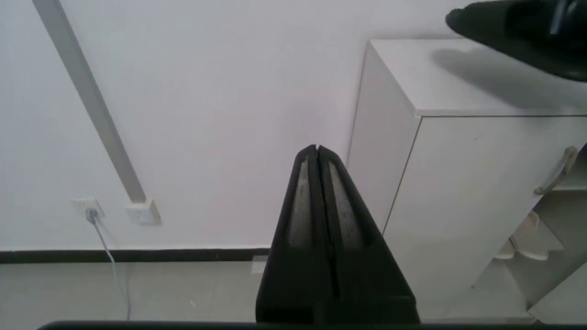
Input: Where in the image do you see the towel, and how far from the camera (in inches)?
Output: Not in view.
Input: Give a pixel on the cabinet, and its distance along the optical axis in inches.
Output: column 459, row 183, 17.5 in
